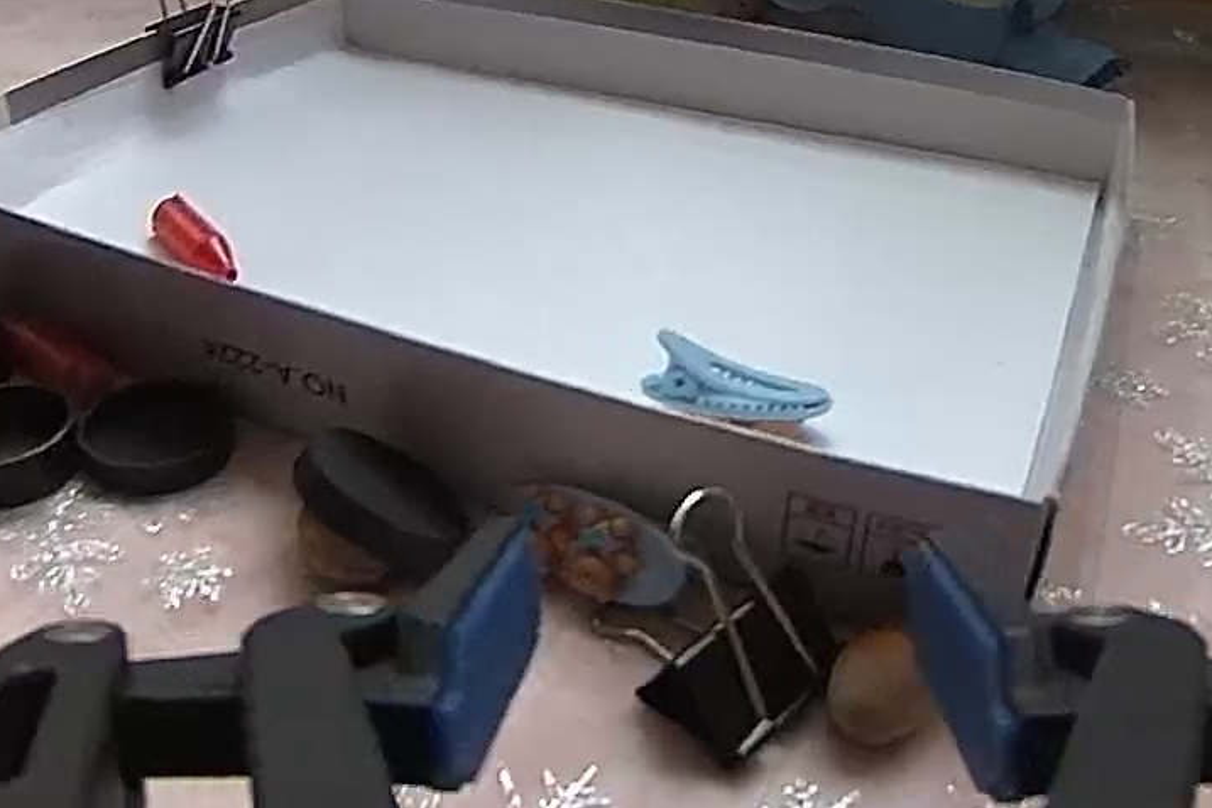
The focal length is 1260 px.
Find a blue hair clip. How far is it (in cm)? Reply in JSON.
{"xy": [734, 386], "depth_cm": 26.2}
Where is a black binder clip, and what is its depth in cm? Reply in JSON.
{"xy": [742, 661], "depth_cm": 19.3}
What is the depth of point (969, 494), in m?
0.20
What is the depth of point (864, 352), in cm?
29.8
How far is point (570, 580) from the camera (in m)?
0.21
